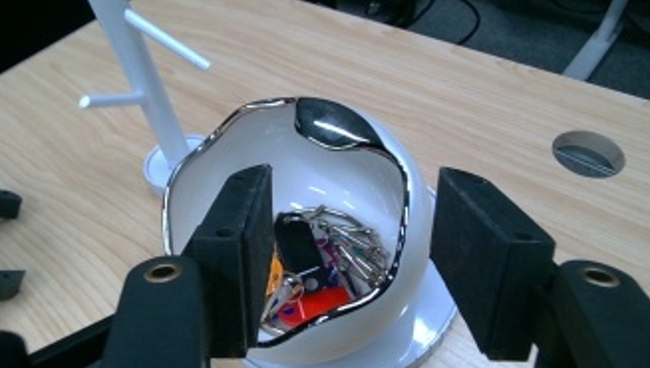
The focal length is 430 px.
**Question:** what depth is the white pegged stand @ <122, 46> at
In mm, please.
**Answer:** 252mm

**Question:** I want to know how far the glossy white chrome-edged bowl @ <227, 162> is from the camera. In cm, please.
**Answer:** 24.8cm

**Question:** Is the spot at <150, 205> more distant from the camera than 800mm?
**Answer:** No

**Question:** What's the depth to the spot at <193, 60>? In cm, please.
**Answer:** 25.1cm

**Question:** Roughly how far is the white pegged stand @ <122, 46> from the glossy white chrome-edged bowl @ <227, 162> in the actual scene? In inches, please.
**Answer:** 3.7in

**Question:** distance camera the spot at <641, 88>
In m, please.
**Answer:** 1.334m

